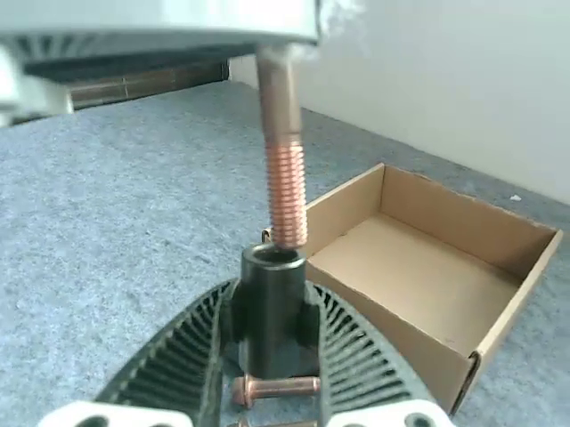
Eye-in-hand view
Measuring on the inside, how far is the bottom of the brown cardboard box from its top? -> Approximately 2.0 inches.
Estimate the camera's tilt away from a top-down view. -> Approximately 57°.
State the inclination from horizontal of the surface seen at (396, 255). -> Approximately 1°.
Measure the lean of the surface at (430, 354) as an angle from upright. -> Approximately 1°.
